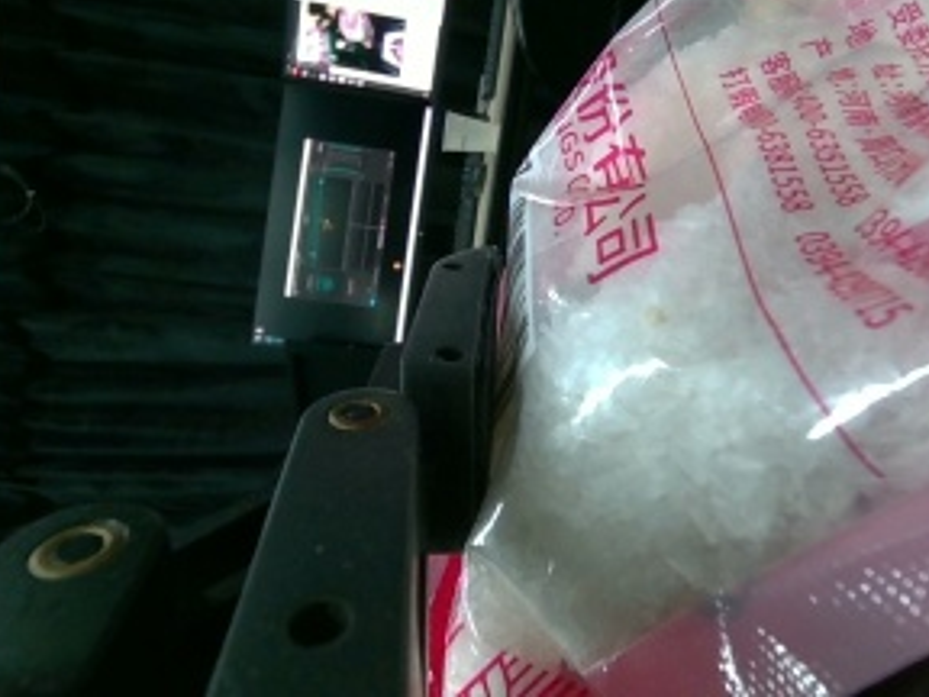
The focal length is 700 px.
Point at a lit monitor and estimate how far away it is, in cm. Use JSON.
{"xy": [375, 1], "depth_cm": 168.7}
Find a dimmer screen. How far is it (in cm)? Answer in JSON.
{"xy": [337, 221], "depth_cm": 174.4}
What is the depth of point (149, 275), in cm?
204.0
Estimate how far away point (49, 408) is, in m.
2.093
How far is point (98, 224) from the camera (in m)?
2.010
